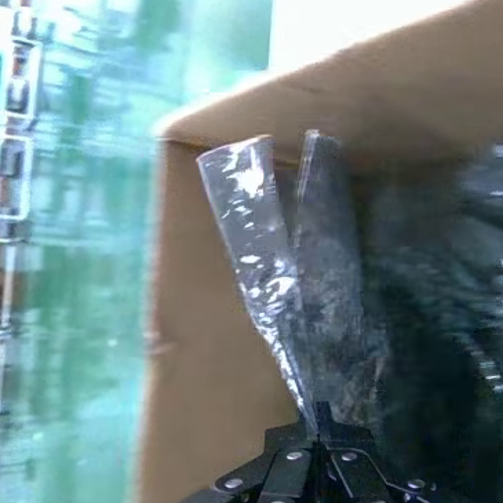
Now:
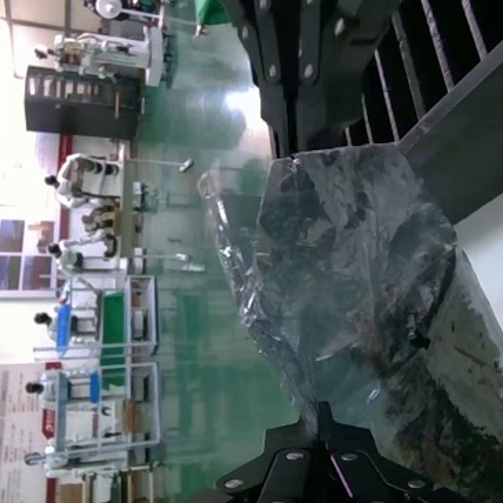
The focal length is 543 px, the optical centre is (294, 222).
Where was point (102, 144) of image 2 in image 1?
out of view
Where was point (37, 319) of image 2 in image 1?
out of view
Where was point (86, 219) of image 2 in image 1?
out of view
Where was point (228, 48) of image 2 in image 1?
out of view
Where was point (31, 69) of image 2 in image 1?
out of view
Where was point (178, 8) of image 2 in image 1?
out of view
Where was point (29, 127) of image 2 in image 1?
out of view
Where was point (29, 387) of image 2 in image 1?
out of view
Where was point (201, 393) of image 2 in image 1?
[74, 178]
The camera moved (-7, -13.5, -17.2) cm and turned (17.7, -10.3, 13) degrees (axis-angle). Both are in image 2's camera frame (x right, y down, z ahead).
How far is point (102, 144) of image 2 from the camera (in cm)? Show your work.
In image 1: out of view, so can't triangulate
Depth by eye ~ 789.9 cm
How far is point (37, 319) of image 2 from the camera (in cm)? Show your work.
In image 1: out of view, so can't triangulate
Depth by eye ~ 643.3 cm
